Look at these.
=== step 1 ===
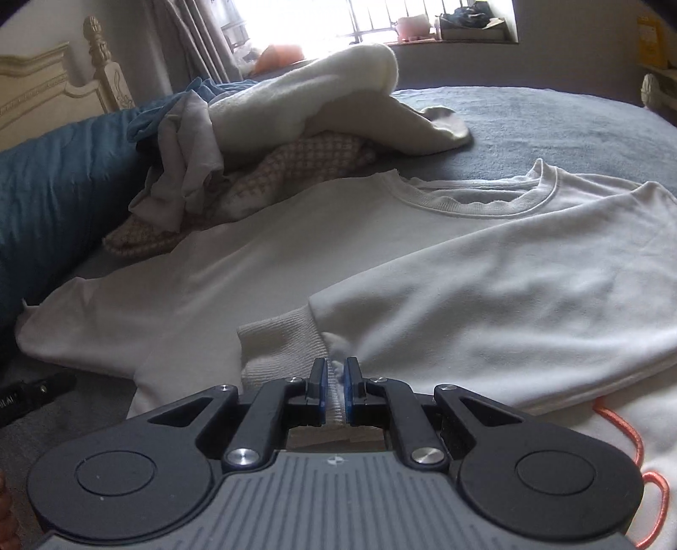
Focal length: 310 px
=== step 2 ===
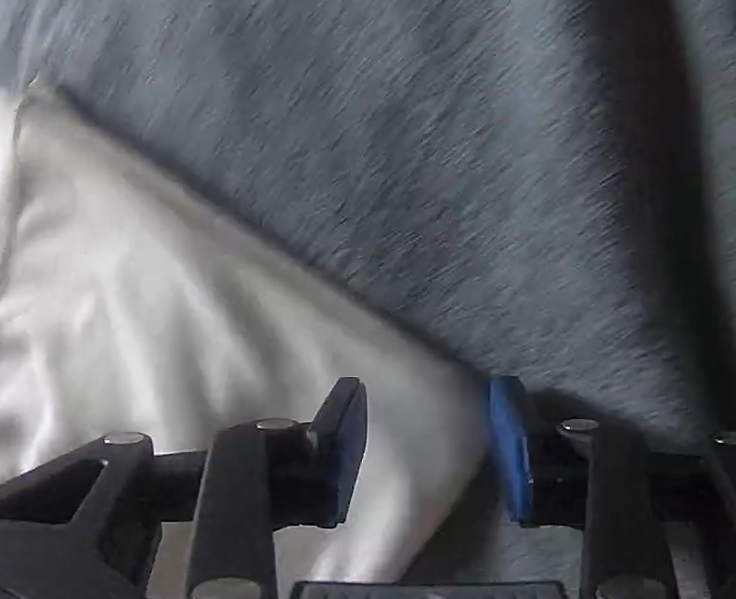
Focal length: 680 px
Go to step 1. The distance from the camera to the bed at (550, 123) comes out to 16 in.
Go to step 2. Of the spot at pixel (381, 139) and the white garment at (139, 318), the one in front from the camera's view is the spot at pixel (381, 139).
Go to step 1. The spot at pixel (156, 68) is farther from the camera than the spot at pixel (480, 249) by 37 in.
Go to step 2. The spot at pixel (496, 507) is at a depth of 6 in.
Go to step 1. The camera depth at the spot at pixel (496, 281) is 7 in.
